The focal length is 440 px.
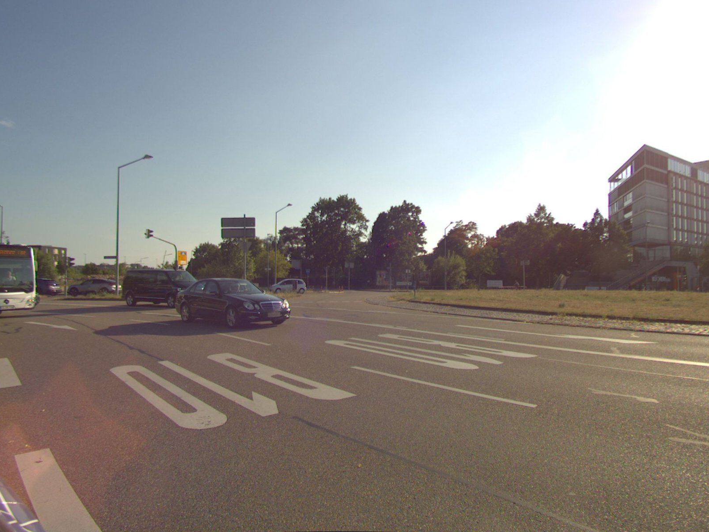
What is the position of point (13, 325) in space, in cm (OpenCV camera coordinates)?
(-1184, 201, 1504)

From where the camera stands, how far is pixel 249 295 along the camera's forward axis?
14123 mm

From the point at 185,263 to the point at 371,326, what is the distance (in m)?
40.9

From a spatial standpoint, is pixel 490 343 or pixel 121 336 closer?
pixel 490 343

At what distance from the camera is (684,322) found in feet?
41.3

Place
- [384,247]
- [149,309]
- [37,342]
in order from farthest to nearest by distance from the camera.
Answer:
[384,247] > [149,309] > [37,342]

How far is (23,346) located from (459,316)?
509 inches

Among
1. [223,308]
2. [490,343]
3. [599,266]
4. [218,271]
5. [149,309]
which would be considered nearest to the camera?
[490,343]

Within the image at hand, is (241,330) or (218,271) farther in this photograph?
(218,271)

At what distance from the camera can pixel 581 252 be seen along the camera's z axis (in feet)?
219

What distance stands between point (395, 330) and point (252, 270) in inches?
1952

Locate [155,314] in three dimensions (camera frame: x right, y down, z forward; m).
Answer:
(-8.98, 2.10, 19.73)

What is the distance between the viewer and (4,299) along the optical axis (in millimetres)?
17906

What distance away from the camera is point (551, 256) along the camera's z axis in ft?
215

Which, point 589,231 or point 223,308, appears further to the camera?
point 589,231

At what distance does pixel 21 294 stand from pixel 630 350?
862 inches

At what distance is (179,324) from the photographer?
571 inches

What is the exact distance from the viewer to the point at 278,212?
2099 inches

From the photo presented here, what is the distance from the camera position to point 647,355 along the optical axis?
8.25 m

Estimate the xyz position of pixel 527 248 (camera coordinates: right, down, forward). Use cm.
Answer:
(2619, -261, 6748)

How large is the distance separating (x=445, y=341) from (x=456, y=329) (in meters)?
2.46

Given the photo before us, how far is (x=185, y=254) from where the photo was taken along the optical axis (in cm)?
4918

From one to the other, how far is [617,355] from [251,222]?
21417 mm
